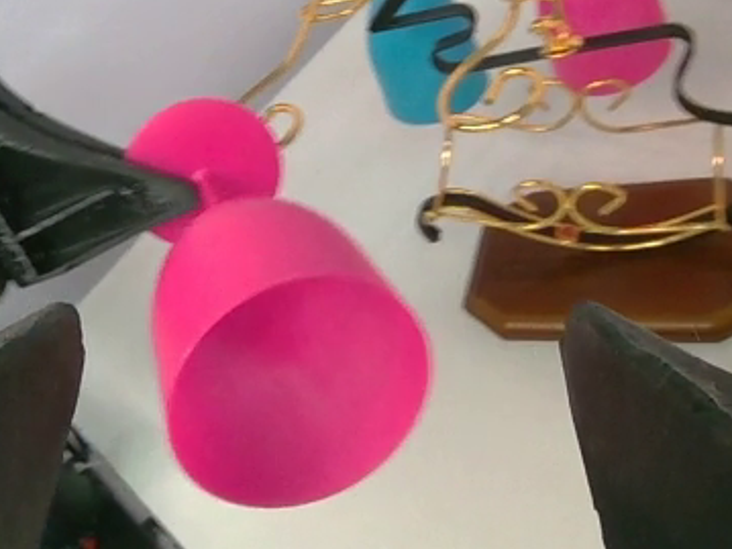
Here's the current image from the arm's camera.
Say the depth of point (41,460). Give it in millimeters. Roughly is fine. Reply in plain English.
Roughly 126 millimeters from the viewpoint.
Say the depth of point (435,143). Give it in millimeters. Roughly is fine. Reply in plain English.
Roughly 767 millimeters from the viewpoint.
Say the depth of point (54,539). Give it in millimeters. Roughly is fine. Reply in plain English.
Roughly 624 millimeters from the viewpoint.
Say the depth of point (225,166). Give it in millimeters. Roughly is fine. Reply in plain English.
Roughly 358 millimeters from the viewpoint.
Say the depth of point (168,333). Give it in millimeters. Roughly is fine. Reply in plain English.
Roughly 230 millimeters from the viewpoint.
